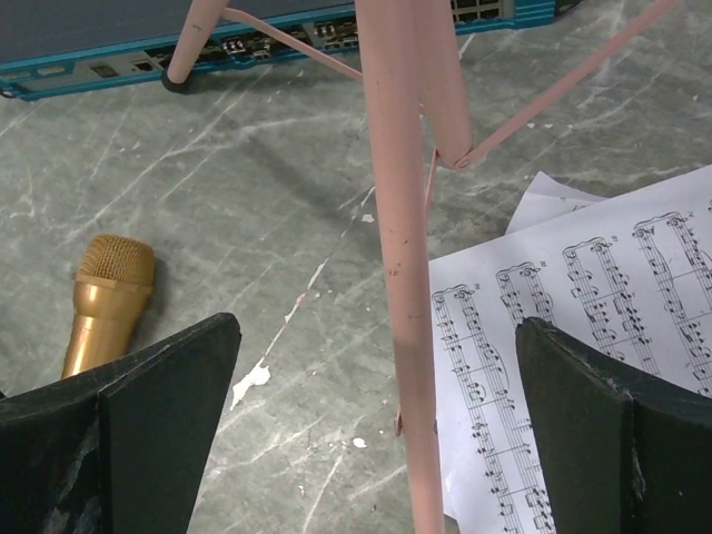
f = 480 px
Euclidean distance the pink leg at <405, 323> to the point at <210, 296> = 9.1 inches
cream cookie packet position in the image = not in this picture
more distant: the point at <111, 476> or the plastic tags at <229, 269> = no plastic tags visible
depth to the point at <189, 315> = 13.7 inches
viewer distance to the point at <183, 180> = 14.8 inches
